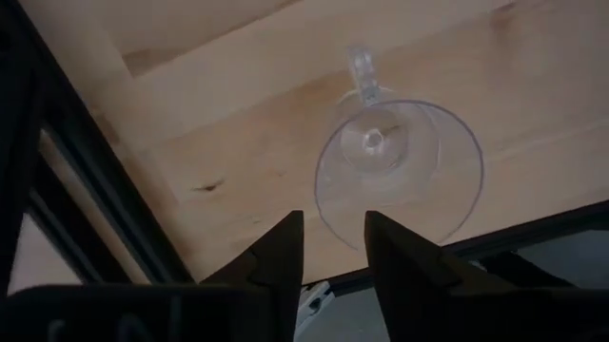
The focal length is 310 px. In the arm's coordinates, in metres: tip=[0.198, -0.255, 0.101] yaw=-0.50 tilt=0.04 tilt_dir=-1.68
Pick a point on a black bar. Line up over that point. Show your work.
Black bar: at (55, 213)
Going straight down, the gripper lands at: (319, 137)
Offset right in the picture ≈ -0.210 m
Offset up in the picture ≈ -0.059 m
Picture right, in the arm's axes = (cos(yaw), sin(yaw)) = (cos(-0.50), sin(-0.50)) = (0.878, -0.479)
Picture up, in the arm's axes = (-sin(yaw), cos(yaw)) = (0.479, 0.878)
Move = offset right × picture right + offset up × picture up = -0.210 × (0.878, -0.479) + (-0.059) × (0.479, 0.878) = (-0.213, 0.049) m
Goal = tip + move = (0.198, -0.255) + (-0.213, 0.049) = (-0.015, -0.206) m
Length of the move = √((-0.213)² + 0.049²) = 0.219 m
Lined up to begin with (within 0.02 m)? 0.219 ≥ 0.02, so no
